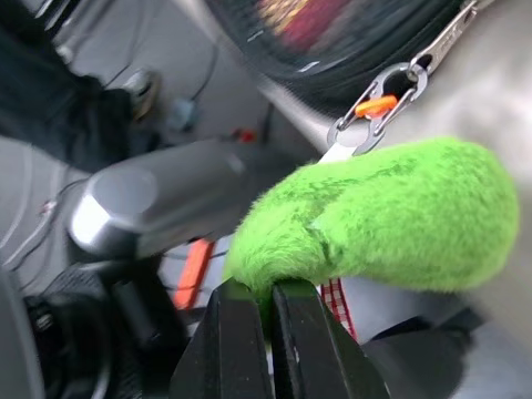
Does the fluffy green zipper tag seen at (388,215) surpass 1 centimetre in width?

yes

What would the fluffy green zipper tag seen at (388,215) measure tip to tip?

Roughly 5.4 centimetres at its longest.

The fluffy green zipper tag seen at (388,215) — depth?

It's about 8.0 centimetres away.

